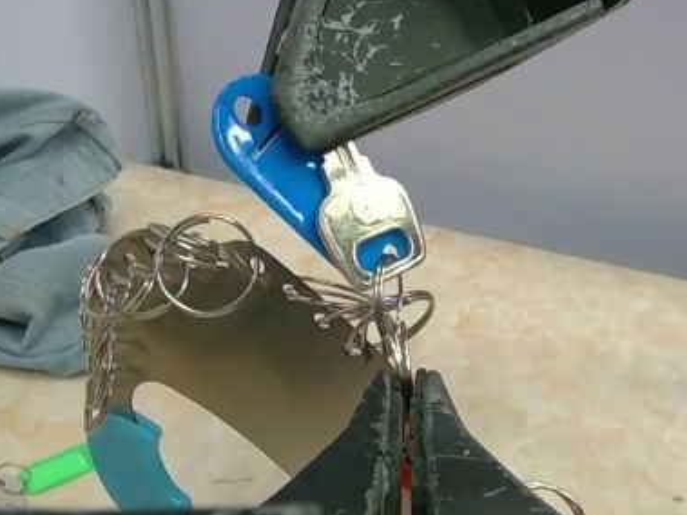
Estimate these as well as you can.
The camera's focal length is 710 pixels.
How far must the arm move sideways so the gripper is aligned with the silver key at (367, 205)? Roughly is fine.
9 millimetres left
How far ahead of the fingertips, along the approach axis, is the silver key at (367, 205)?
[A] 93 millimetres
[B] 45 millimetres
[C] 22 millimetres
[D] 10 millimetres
C
